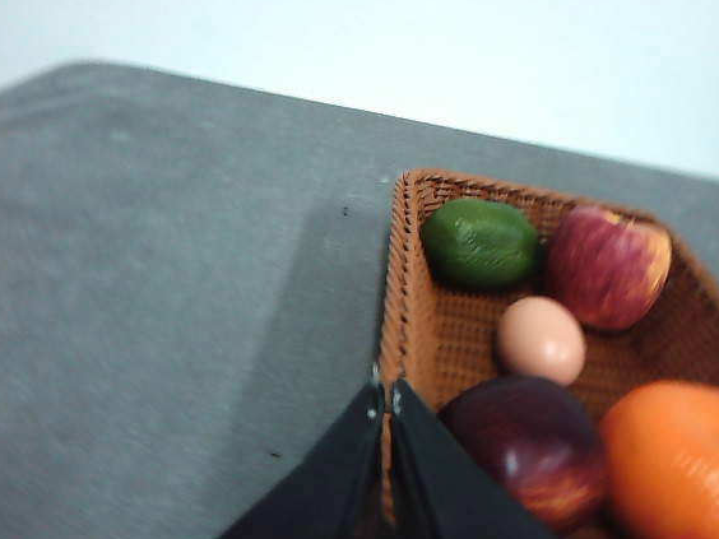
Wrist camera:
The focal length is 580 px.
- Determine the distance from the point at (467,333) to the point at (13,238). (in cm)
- Around 28.5 cm.
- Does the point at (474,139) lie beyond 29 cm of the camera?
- Yes.
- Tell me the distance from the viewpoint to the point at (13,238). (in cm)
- Around 37.1 cm.
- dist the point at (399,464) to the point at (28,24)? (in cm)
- Around 78.7 cm.
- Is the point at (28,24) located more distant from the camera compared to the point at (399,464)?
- Yes.
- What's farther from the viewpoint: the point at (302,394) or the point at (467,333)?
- The point at (467,333).
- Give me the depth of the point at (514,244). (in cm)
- Around 36.1 cm.
